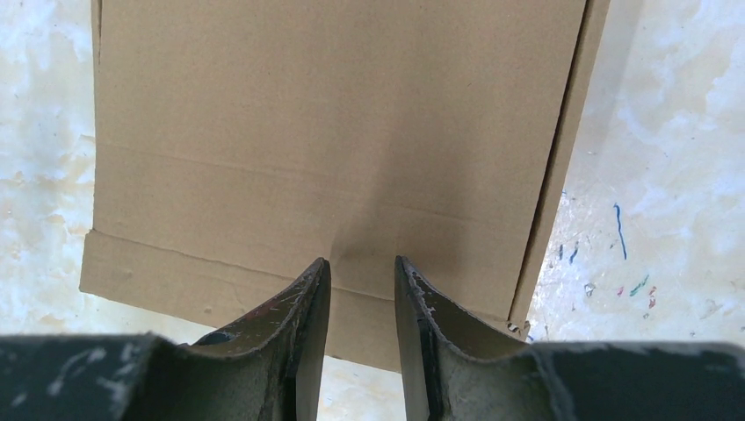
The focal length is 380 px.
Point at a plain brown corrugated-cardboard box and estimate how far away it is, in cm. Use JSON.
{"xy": [340, 131], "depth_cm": 14.9}
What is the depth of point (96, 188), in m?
0.178
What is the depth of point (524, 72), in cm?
13.1
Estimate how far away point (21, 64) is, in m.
0.218
